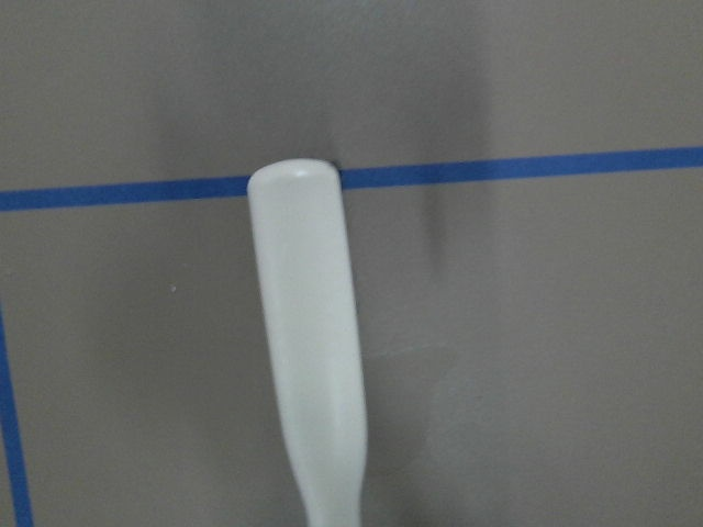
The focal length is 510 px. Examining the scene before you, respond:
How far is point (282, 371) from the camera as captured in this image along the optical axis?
255 millimetres

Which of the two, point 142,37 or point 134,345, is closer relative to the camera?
point 142,37

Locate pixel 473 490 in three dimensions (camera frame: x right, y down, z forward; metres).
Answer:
(0.068, 0.128, 0.284)

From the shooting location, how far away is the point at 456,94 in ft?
0.81

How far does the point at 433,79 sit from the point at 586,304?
0.14m

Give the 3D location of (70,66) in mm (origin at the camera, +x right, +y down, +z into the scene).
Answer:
(-138, -96, 247)

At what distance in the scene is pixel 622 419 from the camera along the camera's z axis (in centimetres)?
27.6

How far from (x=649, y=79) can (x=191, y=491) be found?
1.058 ft

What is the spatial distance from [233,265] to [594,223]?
0.19 metres

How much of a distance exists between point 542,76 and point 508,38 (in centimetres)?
2.4

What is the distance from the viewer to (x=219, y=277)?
0.27 metres

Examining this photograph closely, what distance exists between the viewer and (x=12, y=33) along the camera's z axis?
245 millimetres

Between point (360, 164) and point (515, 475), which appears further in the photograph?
point (515, 475)

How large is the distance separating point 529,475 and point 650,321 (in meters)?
0.11

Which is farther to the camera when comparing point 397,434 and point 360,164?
point 397,434

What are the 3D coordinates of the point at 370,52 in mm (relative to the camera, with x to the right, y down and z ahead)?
(9, -101, 245)

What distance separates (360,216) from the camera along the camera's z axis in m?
0.26

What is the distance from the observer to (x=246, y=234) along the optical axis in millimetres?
261

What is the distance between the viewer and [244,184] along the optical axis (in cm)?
25.6

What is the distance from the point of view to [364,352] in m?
0.27

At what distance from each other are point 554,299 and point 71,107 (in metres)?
0.26
